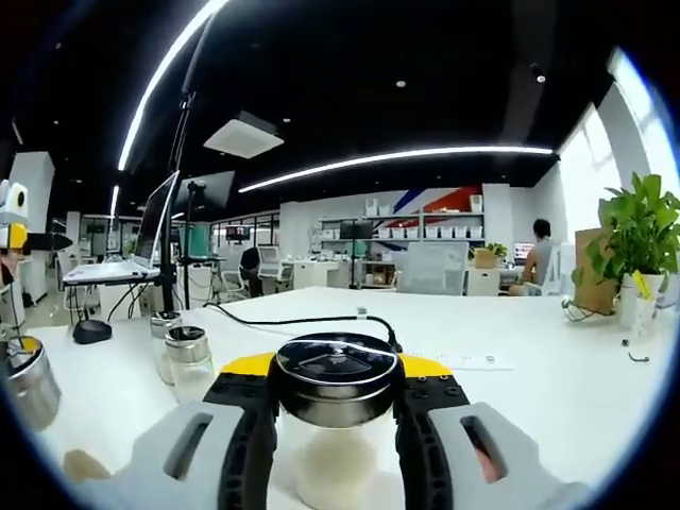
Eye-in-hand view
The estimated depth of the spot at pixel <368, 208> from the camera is 17ft.
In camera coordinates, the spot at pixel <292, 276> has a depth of 12ft.
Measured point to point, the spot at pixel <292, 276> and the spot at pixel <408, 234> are 9ft apart.
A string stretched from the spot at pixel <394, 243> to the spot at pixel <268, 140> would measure 11ft.
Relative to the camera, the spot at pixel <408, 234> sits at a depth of 16ft.
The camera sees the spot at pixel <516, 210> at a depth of 11ft.
